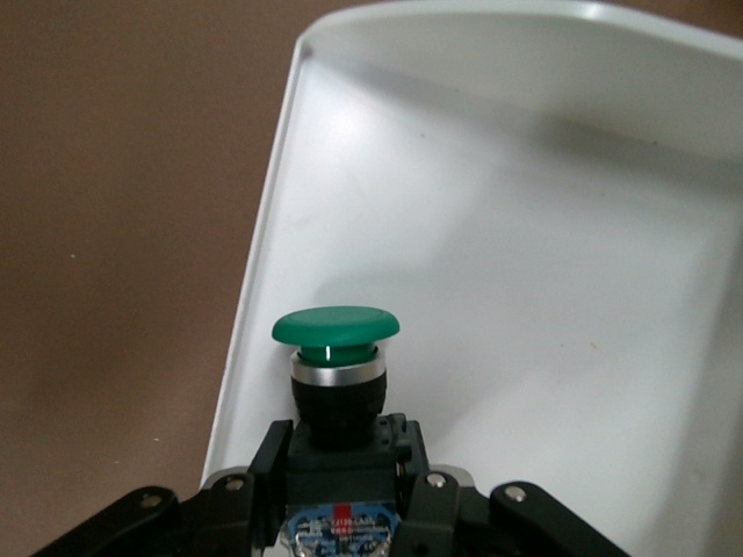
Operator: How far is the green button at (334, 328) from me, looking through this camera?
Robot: 12.7 centimeters
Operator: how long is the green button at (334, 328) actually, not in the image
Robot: 3.4 centimeters
